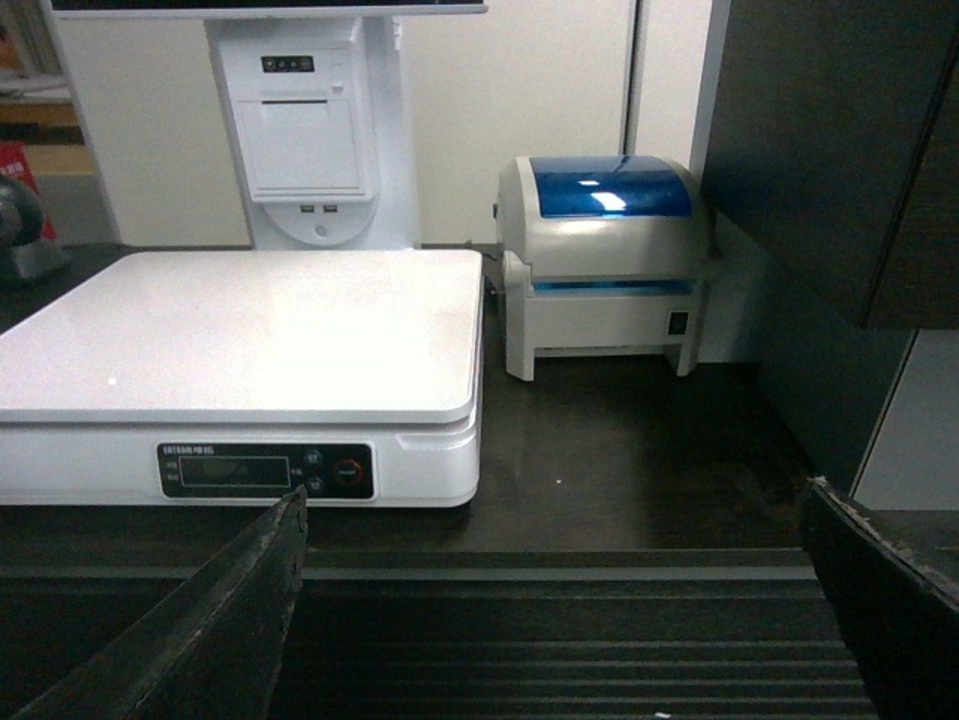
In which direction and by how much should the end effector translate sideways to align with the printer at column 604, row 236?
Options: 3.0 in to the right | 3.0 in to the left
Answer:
3.0 in to the right
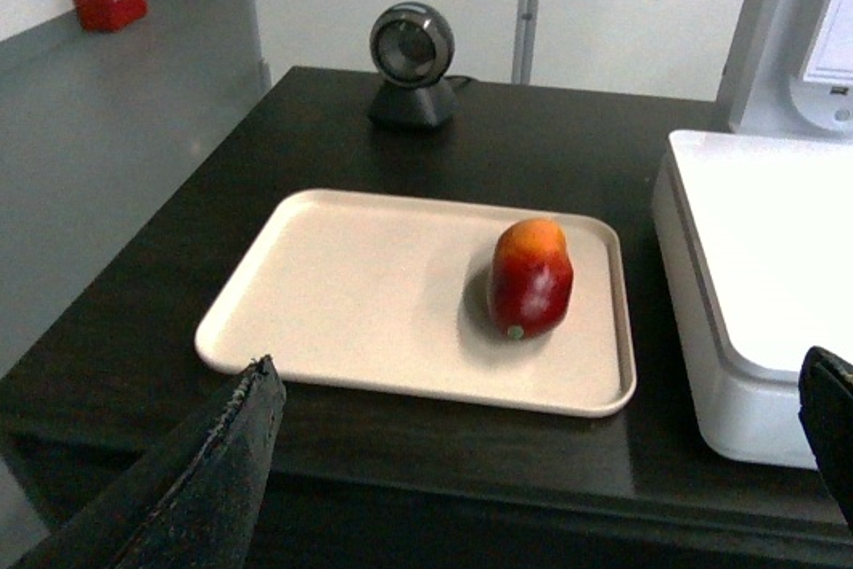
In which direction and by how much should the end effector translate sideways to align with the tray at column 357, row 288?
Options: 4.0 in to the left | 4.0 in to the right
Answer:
4.0 in to the left
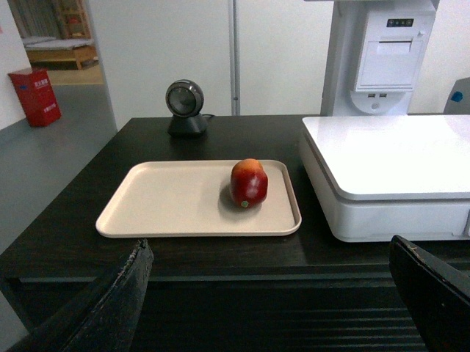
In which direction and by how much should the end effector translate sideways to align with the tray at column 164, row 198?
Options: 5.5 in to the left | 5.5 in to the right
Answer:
5.5 in to the left
